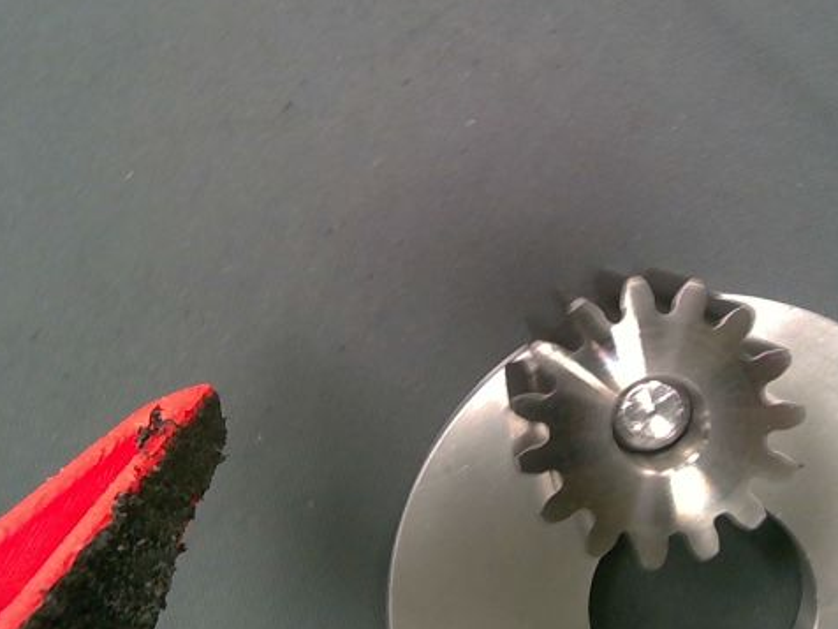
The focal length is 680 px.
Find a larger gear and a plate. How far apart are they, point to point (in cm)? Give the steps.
Larger gear: at (654, 418), depth: about 11.1 cm
Plate: at (470, 559), depth: about 13.9 cm
Gap across the image: about 4.8 cm
Depth gap = 13.9 - 11.1 = 2.8 cm
Straight-line distance = sqrt(gap across the image^2 + depth gap^2) = sqrt(4.8^2 + 2.8^2) = 5.6 cm
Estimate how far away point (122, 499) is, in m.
0.070
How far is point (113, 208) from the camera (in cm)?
14.0
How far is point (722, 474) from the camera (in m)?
0.110
